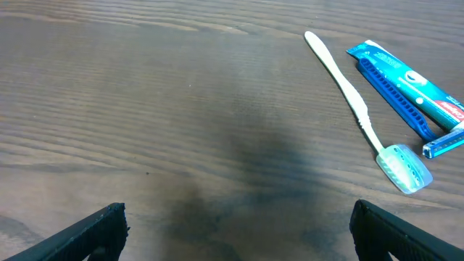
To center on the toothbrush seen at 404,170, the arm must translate right.
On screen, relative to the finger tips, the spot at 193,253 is lower.
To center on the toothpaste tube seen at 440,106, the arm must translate right.
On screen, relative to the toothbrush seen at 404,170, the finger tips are lower.
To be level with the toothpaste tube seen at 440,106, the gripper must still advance 12 cm.
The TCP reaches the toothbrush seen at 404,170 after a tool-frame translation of 13 cm to the right, 3 cm down and 8 cm forward.
